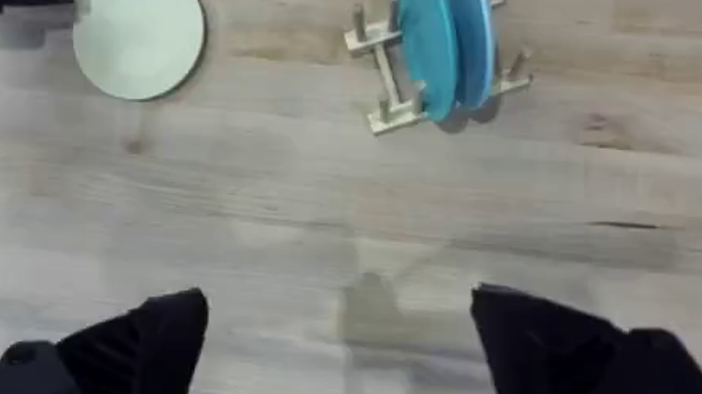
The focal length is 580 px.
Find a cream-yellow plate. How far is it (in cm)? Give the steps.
Pixel: (139, 27)
Endpoints: (74, 39), (203, 39)
Apparent size = 203 - 74 = 129 px
Actual size ≈ 11.4 cm
Depth = focal length · actual size / apparent size = 580 · 11.4 / 129 = 51.3 cm
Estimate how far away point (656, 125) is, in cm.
45.2
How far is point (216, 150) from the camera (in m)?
0.49
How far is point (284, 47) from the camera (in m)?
0.48
